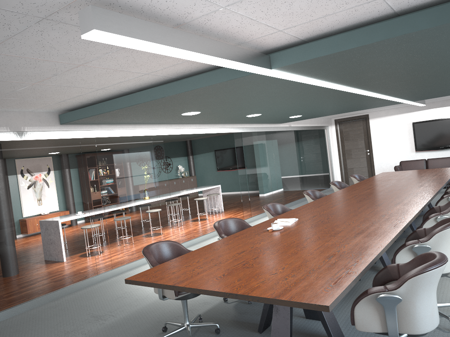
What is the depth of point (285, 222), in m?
3.77
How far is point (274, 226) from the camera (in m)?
3.49
